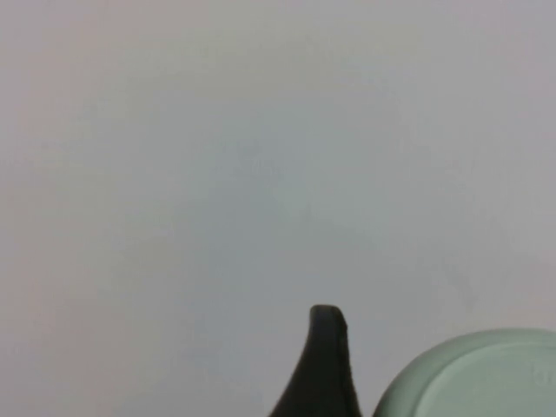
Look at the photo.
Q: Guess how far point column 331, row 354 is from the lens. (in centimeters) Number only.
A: 9.4
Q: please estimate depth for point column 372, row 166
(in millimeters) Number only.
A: 394
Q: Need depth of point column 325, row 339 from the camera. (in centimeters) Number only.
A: 9.9
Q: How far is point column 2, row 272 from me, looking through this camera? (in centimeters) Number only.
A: 40.2
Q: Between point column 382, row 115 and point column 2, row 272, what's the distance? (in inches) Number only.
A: 12.2
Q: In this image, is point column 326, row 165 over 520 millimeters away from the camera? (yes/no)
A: No
